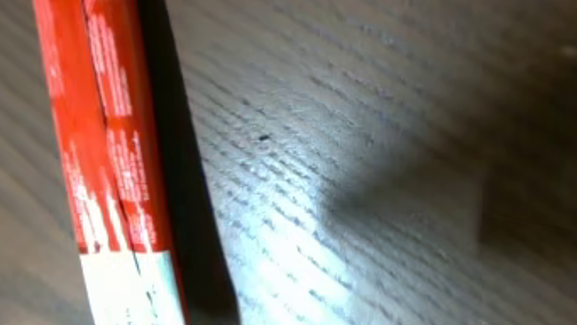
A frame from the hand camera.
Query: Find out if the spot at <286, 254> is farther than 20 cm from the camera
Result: No.
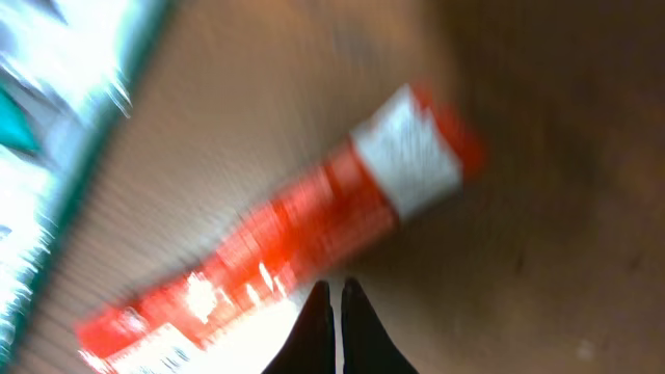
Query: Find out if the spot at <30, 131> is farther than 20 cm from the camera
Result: No.
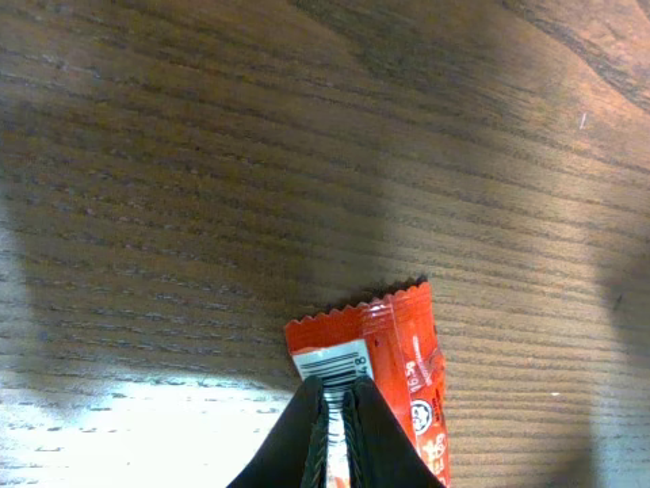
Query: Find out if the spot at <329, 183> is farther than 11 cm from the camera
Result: No.
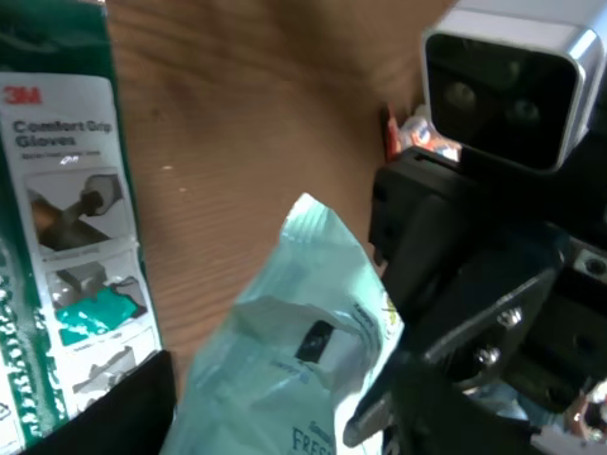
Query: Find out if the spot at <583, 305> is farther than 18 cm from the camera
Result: No.
